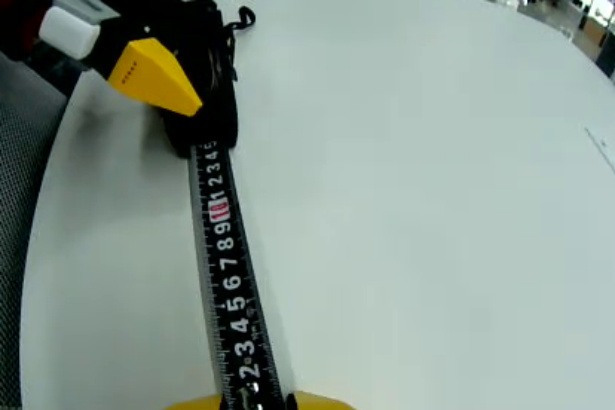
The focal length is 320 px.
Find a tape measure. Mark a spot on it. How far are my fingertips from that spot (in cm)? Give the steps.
Where the fingertips would meet: at (271, 391), depth ~ 12.5 cm
Tape measure: at (253, 395), depth ~ 10.8 cm
Ahead = object depth - fingertip depth = 10.8 - 12.5 = -1.7 cm
Right of the fingertips ~ -0.7 cm
Down from the fingertips ~ -0.7 cm
Distance = sqrt(ahead**2 + right**2 + down**2) = sqrt((-1.7)**2 + (-0.7)**2 + (-0.7)**2) = 2.0 cm
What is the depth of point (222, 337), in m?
0.122
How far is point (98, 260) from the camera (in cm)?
16.2
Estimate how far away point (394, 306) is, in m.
0.140
